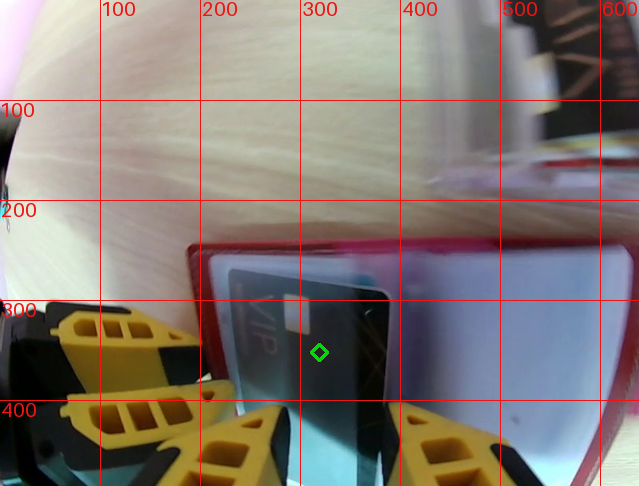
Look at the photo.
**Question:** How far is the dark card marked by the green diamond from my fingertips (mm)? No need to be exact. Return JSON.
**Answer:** {"estimate_mm": 21}

